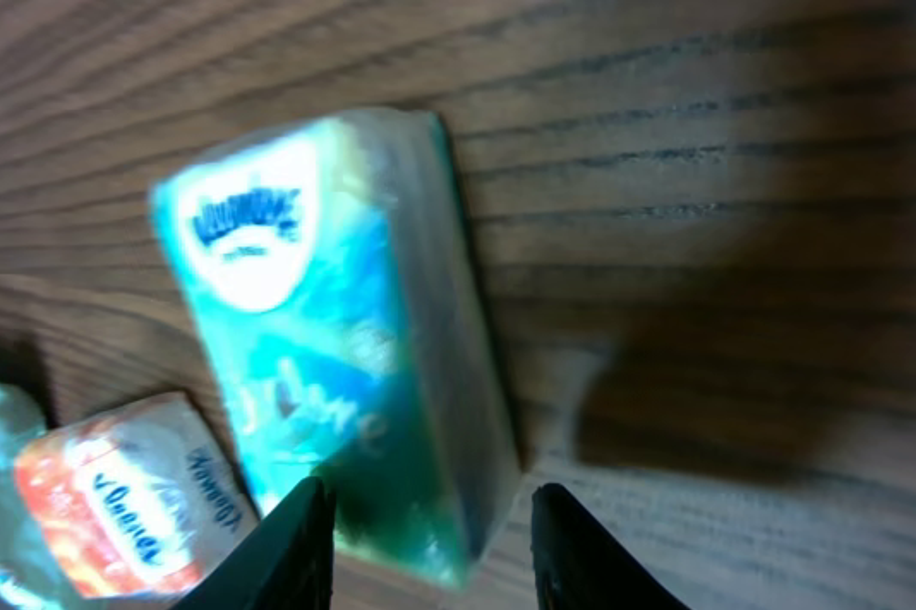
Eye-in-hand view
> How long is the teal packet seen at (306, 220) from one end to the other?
About 7.2 cm.
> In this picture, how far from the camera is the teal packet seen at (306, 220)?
About 7.9 cm.
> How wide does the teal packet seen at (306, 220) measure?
About 4.9 cm.
